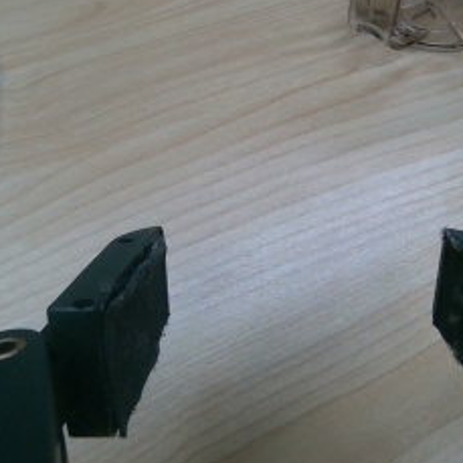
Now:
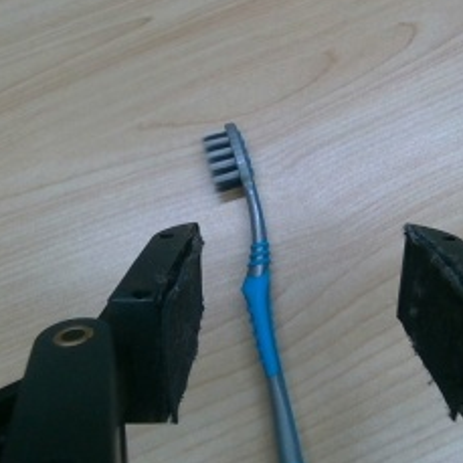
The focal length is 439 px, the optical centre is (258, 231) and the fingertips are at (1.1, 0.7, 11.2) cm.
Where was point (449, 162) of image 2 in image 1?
[194, 78]
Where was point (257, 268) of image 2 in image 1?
out of view
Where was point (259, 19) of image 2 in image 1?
out of view
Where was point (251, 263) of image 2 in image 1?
out of view
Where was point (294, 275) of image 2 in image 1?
[10, 171]
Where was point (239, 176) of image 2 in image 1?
out of view
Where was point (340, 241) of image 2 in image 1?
[69, 141]
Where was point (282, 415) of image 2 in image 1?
out of view
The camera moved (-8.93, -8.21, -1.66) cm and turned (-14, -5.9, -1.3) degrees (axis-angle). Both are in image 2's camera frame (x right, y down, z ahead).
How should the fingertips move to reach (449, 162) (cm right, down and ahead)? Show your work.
In image 1: (194, 78)
Lens distortion: small
Corrected for the turn = (194, 78) rotated by (14, 5.9, 1.3) degrees = (240, -55)
Parallax in y = -55 - 162 = -217 px
Pixels from centre = -55 - 231 = -286 px
Depth = (focal length * move down - pixels from centre * move ahead) / parallax = (439 * (-8.21) - (-286) * (-1.66)) / (-217) = (-3604.19 - 474.76) / (-217) = -4078.95 / (-217) = 18.8 cm
Right of the camera = (x - centre x) * depth / focal length = (449 - 258) * 18.8 / 439 = 8.2 cm
Down from the camera = (y - centre y) * depth / focal length = (162 - 231) * 18.8 / 439 = -3.0 cm
Offset = (right, down, depth) - fingertips = (8.2, -3.0, 18.8) - (1.1, 0.7, 11.2) = (7.1, -3.7, 7.6) cm
Is that point where the fingertips would close? no
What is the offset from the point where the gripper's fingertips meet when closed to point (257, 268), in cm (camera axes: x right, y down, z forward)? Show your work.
In image 1: out of view, so can't triangulate
Depth by eye ≈ 16.9 cm
Right of the camera = (x - centre x) * depth / focal length = (257 - 258) * 16.9 / 439 = 0.0 cm
Down from the camera = (y - centre y) * depth / focal length = (268 - 231) * 16.9 / 439 = 1.4 cm
Offset = (right, down, depth) - fingertips = (0.0, 1.4, 16.9) - (1.1, 0.7, 11.2) = (-1.1, 0.7, 5.7) cm
Is that point where the fingertips would close? no
